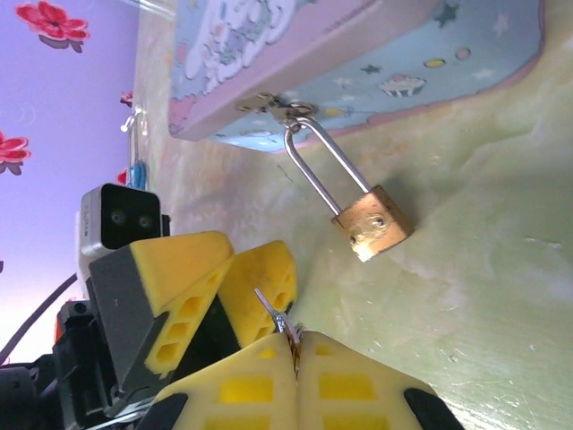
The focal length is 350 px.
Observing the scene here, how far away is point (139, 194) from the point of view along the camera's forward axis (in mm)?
222

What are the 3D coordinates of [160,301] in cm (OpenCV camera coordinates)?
(-4.8, 3.2, 13.0)

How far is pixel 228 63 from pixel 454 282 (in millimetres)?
129

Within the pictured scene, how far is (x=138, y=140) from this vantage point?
2.036 ft

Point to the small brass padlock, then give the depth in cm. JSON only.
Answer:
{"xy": [374, 222], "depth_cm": 15.0}

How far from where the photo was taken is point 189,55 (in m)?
0.191

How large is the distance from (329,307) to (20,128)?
73.0 centimetres

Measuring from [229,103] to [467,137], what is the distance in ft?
0.323

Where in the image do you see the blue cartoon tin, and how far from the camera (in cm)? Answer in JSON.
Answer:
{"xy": [358, 54], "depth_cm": 10.4}

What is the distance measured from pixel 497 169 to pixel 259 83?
93 millimetres

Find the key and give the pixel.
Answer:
(277, 313)

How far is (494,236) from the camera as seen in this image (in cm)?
12.7

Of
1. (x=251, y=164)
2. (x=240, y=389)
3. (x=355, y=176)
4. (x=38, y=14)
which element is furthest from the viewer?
(x=38, y=14)

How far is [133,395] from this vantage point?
5.62 inches

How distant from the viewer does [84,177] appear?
2.320 ft

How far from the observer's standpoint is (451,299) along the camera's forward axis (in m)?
0.138

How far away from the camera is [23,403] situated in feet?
0.591

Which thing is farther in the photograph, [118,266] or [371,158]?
[371,158]

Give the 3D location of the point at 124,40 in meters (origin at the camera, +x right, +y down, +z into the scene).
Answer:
(-0.363, -0.385, 0.761)

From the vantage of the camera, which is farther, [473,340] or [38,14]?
[38,14]
